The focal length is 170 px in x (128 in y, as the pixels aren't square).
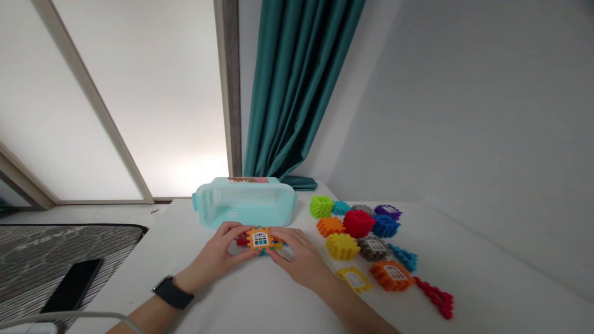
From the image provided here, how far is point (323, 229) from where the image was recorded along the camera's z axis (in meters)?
0.455

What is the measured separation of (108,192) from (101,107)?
109.6cm

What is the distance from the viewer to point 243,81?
83.9cm

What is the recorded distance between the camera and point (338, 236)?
0.414 metres

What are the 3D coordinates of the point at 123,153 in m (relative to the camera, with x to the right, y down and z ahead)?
(-1.191, -0.138, 0.921)

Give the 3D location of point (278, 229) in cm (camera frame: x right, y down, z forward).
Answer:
(-3.5, 16.2, 31.9)

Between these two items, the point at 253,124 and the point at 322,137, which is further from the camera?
the point at 322,137

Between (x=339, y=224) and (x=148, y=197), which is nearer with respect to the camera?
(x=339, y=224)

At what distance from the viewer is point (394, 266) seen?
1.263ft

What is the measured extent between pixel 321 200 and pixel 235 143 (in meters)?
0.751

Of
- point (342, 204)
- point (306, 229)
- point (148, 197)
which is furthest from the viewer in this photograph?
point (148, 197)

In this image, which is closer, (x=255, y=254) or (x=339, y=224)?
(x=255, y=254)

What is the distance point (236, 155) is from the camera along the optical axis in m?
1.058

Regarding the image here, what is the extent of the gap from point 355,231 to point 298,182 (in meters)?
0.745

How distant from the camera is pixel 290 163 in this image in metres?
1.088

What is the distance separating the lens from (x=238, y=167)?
1126 millimetres

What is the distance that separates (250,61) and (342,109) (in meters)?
0.620

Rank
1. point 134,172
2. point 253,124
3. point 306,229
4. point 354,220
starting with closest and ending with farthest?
point 354,220
point 306,229
point 253,124
point 134,172

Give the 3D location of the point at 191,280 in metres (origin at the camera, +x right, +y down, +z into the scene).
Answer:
(-0.168, 0.248, 0.228)

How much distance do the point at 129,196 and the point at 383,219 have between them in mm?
1864

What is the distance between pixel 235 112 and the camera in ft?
2.975

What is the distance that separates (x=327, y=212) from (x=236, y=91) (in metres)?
0.864

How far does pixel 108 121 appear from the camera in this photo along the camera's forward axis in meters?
0.777
